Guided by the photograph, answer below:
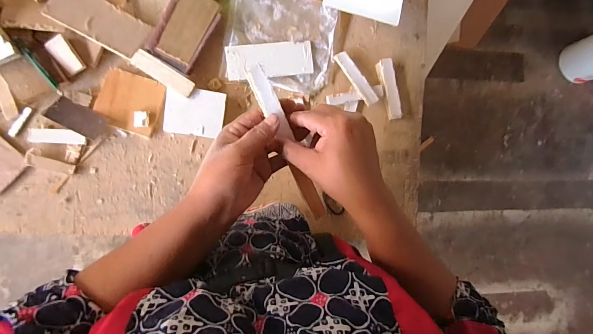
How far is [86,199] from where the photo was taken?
1.454 ft

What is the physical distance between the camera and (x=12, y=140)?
0.424 m

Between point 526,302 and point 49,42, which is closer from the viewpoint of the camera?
point 49,42

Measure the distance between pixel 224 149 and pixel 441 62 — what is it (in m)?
1.502

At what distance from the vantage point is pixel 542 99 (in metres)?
1.490

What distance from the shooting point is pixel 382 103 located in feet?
1.695

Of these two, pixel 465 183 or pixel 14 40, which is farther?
pixel 465 183

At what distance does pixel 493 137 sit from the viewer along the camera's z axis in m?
1.438

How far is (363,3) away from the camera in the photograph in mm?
488

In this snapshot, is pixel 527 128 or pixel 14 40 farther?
pixel 527 128

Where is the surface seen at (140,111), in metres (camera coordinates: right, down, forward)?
(-0.213, -0.075, 0.446)

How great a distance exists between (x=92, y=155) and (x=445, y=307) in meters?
0.473

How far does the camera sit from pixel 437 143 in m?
1.395

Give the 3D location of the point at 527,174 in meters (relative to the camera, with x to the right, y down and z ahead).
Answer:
(1.023, 0.033, 1.447)

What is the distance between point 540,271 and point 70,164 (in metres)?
1.730

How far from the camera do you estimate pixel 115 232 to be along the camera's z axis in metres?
0.450

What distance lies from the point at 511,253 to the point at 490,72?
2.645ft

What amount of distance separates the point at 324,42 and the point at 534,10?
1.512 metres

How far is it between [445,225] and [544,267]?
49.2cm

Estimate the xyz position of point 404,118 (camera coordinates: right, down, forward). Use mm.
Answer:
(174, -78, 526)

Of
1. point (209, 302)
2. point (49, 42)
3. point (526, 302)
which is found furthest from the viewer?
point (526, 302)

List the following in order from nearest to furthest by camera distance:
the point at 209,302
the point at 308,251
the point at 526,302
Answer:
the point at 209,302 < the point at 308,251 < the point at 526,302

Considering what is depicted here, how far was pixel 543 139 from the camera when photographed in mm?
1502
